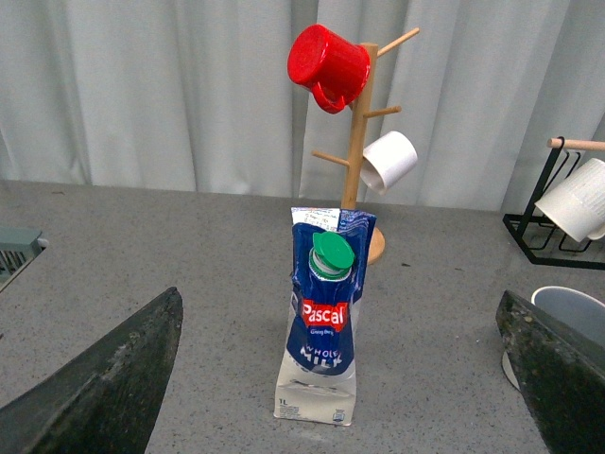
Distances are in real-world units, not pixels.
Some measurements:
Between the point at (329, 391) and the point at (554, 197), what's the distance? Roughly is fine. Reply in plain English.
=> About 45 cm apart.
Which object has the greater depth, the point at (126, 60) or the point at (49, 183)? Reply in plain English.
=> The point at (49, 183) is farther.
i need the depth for the point at (233, 74)
Roughly is fine. Reply in plain English.
=> It's roughly 61 cm from the lens.
